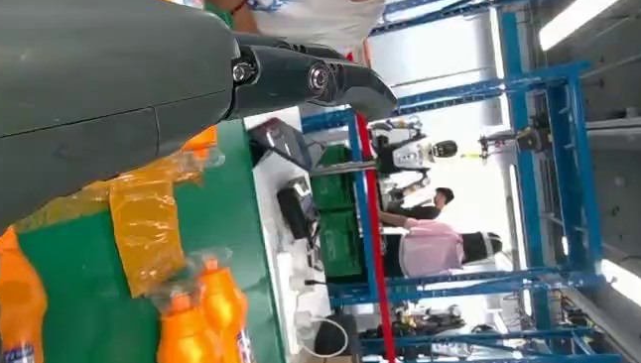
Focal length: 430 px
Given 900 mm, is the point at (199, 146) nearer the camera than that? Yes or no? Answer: Yes.
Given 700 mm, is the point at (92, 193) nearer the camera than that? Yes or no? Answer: Yes.
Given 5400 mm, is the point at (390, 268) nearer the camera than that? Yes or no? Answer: Yes.
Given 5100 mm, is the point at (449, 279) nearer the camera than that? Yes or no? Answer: Yes.
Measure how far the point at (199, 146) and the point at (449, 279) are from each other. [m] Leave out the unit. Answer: 2.372
